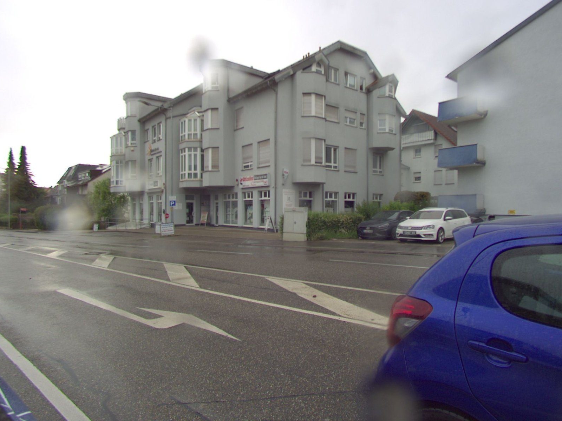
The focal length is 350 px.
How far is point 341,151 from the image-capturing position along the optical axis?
25.6m

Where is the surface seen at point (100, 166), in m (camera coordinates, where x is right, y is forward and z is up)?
(-35.78, 68.83, 8.60)

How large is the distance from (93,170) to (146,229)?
51.6m

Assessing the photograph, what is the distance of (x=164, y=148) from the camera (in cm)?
2864

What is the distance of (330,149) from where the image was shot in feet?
88.0

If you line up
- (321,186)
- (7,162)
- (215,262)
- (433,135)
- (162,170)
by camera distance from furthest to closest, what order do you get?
1. (7,162)
2. (433,135)
3. (162,170)
4. (321,186)
5. (215,262)

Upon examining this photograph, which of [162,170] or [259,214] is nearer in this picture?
[259,214]

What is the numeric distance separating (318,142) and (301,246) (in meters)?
8.72

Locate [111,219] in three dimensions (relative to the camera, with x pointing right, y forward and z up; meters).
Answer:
(-19.88, 40.75, -1.02)

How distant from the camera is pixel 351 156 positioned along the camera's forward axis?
2643 centimetres

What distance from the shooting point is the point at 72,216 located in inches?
1699

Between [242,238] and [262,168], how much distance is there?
579cm

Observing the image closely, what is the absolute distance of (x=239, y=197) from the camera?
2559cm

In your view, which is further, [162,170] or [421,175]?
[421,175]

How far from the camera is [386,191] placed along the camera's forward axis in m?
29.2

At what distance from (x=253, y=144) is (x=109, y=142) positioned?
18.7 metres

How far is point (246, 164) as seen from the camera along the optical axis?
25.0m

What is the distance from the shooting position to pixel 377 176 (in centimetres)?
2835

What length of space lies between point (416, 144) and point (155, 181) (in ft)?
92.0

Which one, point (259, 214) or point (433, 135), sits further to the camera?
point (433, 135)

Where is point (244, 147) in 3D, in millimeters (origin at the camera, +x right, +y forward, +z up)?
(-2618, 25141, 4403)

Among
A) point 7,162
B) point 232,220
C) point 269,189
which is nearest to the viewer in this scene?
point 269,189

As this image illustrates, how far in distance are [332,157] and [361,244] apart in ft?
38.3
